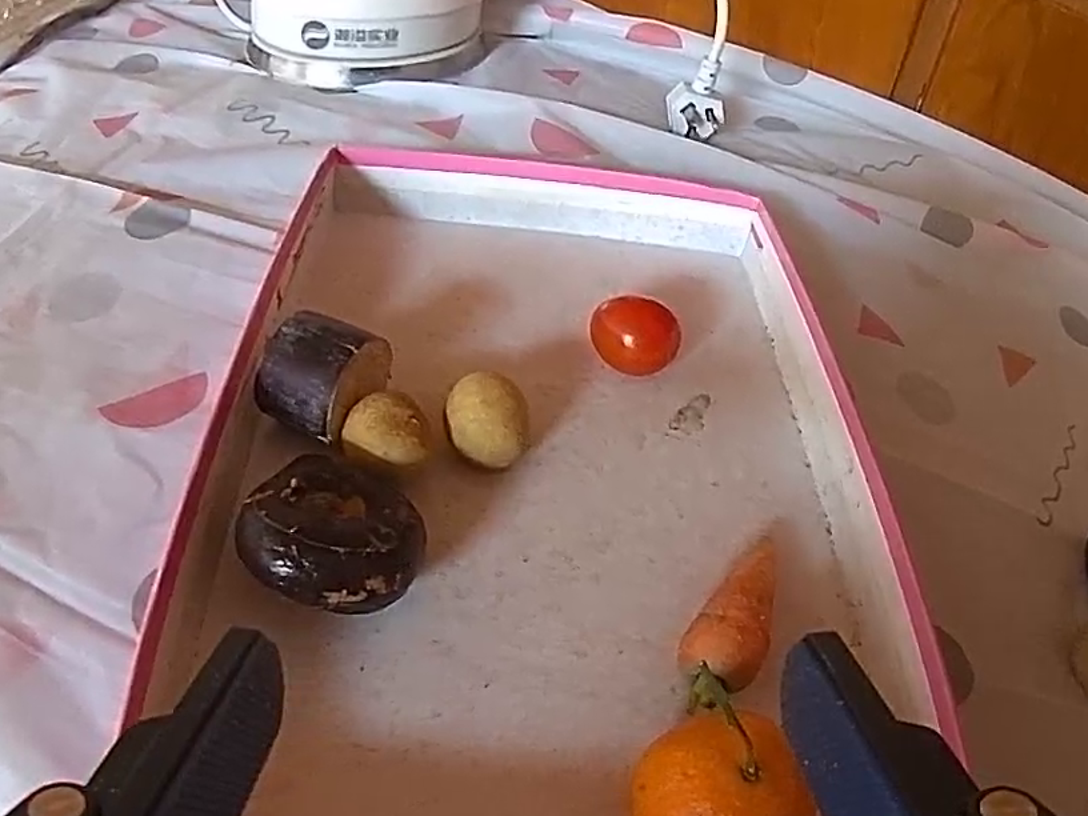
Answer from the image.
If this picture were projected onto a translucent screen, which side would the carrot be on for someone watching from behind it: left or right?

left

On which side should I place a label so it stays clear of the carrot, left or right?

left

